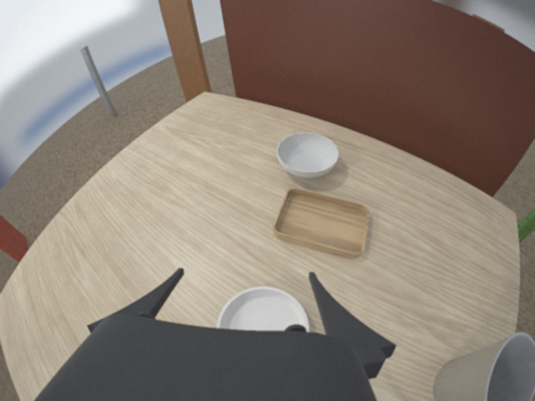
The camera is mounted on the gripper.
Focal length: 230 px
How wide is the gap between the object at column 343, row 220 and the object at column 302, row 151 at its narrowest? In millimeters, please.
19
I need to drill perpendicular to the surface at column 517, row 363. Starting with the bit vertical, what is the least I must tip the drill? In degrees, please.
82
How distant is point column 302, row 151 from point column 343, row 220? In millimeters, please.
144
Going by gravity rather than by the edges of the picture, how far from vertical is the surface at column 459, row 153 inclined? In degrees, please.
0
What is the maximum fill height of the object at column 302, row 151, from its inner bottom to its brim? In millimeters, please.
27
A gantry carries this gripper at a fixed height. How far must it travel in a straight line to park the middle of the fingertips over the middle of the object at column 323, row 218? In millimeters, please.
136
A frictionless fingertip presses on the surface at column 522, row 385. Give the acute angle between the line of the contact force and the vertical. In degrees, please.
82
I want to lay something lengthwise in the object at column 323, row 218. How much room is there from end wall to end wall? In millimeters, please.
111
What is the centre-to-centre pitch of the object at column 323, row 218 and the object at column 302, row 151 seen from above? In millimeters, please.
111
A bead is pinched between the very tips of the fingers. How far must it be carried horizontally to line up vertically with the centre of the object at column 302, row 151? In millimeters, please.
235
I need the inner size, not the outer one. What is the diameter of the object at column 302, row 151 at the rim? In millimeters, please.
92
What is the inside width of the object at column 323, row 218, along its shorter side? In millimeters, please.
72
